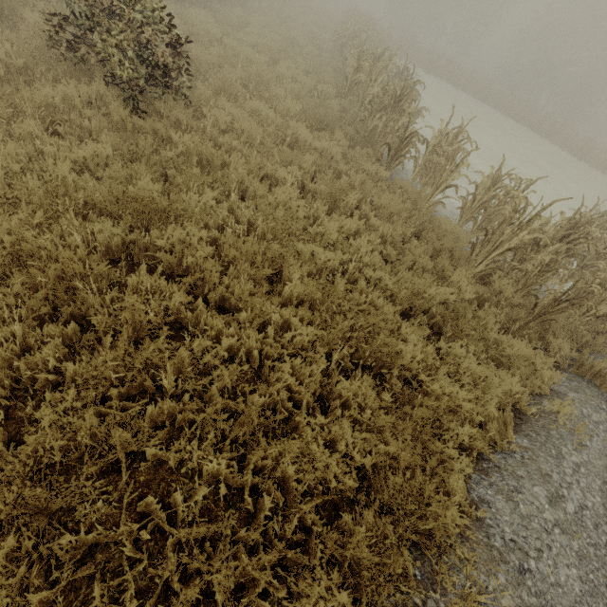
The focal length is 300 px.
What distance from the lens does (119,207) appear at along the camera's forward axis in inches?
140

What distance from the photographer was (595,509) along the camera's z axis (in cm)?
311

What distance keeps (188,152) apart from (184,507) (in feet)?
16.2

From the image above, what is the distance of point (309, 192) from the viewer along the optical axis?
20.0 ft

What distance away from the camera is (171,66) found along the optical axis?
17.6 feet

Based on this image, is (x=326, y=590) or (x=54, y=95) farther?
(x=54, y=95)

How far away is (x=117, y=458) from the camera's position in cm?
249

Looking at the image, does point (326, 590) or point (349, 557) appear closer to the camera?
point (326, 590)

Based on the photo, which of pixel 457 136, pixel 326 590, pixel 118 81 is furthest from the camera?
pixel 457 136

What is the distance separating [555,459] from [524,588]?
1543 mm

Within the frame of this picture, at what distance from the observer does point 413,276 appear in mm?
5297

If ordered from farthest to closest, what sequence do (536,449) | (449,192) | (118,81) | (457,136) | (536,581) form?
1. (449,192)
2. (457,136)
3. (118,81)
4. (536,449)
5. (536,581)

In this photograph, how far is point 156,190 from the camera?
414 centimetres

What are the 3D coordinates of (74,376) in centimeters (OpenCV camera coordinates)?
(-192, 61, 254)

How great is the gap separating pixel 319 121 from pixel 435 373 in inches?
281

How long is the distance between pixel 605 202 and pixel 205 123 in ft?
88.1

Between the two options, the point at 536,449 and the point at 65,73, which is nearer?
the point at 536,449

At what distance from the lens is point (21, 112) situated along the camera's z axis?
4496mm

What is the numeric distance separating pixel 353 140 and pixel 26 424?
958 cm
